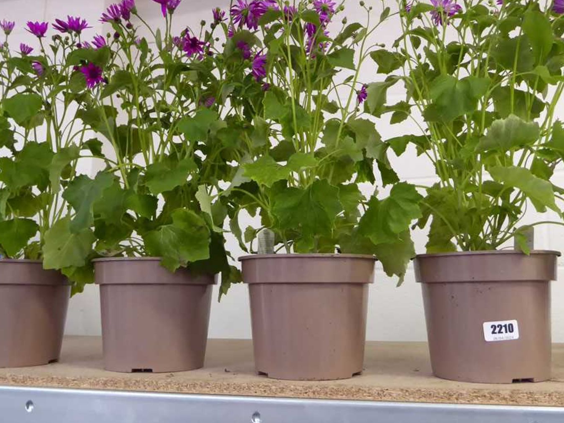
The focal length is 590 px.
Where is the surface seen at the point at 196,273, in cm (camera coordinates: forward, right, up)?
(73, -11, -8)

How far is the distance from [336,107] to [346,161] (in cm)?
10

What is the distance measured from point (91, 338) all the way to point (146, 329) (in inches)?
24.9

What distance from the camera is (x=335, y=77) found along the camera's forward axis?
1.58 meters

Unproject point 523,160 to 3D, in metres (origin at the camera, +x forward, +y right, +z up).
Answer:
(0.71, 0.29, 0.06)

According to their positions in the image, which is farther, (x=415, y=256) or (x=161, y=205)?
(x=161, y=205)

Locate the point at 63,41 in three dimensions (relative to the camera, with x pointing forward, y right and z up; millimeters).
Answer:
(864, -328, 255)

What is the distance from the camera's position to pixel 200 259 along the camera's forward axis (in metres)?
0.70

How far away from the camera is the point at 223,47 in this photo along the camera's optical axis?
785 millimetres

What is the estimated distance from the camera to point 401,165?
140cm

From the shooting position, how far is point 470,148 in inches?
25.1

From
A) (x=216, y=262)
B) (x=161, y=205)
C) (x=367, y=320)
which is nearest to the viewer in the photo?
(x=216, y=262)

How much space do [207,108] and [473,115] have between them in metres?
0.34

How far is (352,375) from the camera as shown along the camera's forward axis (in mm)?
652

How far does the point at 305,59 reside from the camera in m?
0.74

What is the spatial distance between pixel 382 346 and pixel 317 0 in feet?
1.90

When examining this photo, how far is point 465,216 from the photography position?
684 mm

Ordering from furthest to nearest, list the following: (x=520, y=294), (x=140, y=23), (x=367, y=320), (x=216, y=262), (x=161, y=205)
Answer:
(x=140, y=23) → (x=367, y=320) → (x=161, y=205) → (x=216, y=262) → (x=520, y=294)

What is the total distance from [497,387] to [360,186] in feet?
2.84

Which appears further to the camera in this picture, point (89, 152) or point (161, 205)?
point (89, 152)

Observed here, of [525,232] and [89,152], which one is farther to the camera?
[89,152]

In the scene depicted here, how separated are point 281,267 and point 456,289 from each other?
0.19 m

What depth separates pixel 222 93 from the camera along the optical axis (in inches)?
30.1
